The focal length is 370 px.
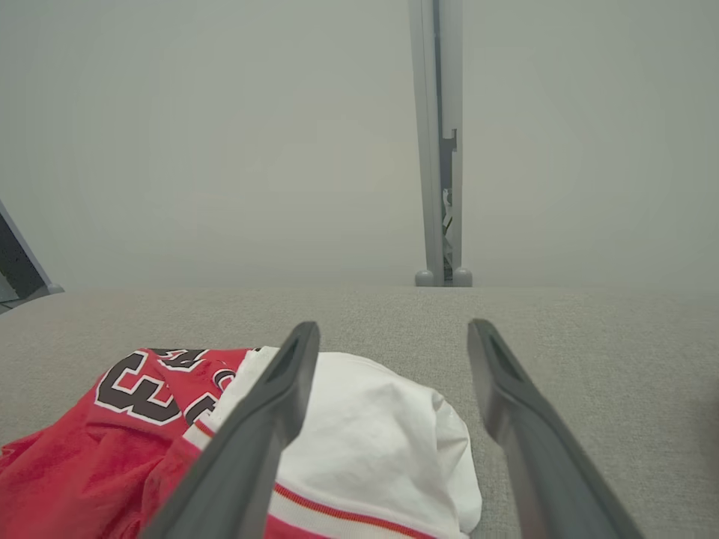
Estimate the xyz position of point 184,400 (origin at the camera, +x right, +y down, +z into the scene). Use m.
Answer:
(-0.108, 0.081, 0.229)

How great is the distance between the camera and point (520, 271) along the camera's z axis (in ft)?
2.310

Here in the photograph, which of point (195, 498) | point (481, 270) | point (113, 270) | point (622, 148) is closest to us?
point (195, 498)

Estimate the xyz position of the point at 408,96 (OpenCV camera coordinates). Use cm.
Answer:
(8.0, -28.3, 61.7)

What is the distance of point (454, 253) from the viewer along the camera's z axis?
72.5 centimetres

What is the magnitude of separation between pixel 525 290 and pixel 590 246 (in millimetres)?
335

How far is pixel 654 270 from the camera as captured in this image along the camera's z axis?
634mm

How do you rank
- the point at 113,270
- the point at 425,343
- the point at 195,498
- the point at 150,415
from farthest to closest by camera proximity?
the point at 113,270, the point at 425,343, the point at 150,415, the point at 195,498

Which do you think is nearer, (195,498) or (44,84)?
(195,498)

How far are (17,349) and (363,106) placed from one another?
0.589 m

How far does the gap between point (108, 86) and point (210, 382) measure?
0.727 meters

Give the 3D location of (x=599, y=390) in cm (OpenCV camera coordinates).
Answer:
(18.5, 9.3, 26.1)

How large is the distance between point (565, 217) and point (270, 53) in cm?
57.3

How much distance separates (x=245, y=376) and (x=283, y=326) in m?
0.188

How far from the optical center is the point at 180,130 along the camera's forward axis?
727 millimetres

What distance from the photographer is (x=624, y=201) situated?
0.599 m

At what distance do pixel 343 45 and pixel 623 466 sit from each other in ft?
2.136

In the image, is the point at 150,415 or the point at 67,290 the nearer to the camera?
the point at 150,415

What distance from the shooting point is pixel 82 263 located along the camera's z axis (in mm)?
929

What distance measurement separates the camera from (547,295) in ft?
1.312

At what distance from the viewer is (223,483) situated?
0.059 meters

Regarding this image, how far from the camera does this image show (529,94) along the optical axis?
1.880 feet

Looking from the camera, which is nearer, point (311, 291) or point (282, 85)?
point (311, 291)
